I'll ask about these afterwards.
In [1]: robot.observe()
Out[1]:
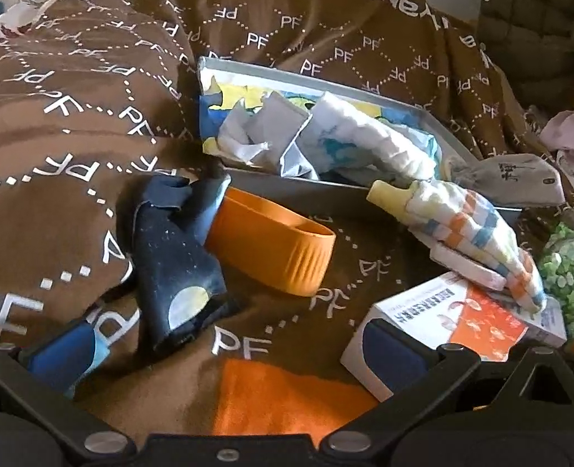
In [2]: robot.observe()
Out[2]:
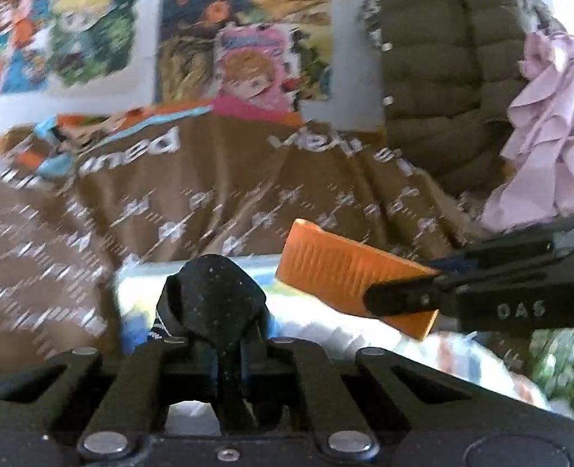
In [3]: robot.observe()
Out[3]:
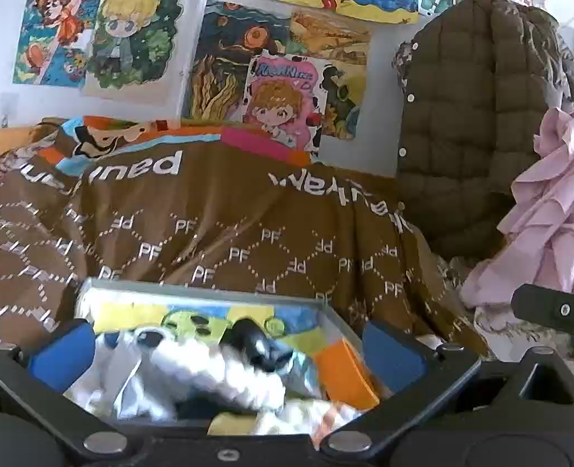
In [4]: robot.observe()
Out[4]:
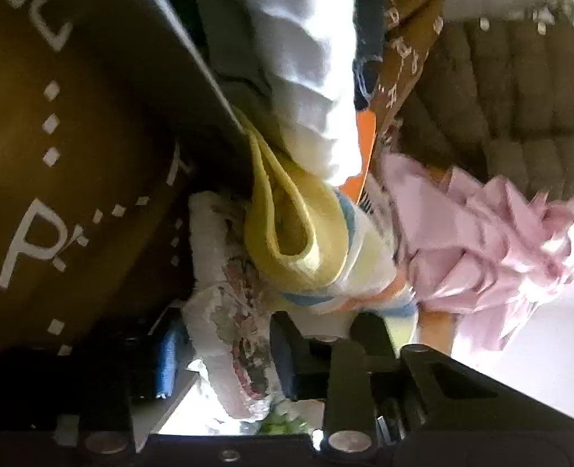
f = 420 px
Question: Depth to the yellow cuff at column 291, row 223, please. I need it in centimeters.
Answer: 12.7

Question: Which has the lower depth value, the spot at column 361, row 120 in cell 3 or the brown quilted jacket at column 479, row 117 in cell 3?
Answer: brown quilted jacket at column 479, row 117 in cell 3

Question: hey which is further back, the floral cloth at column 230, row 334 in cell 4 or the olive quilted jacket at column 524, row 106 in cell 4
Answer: olive quilted jacket

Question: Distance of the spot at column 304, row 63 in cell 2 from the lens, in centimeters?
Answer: 118.0

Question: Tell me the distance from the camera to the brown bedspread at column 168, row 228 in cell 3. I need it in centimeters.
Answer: 64.6

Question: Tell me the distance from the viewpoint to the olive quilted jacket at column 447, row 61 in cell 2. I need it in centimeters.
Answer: 86.7

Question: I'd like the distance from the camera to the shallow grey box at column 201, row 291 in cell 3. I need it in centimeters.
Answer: 56.6

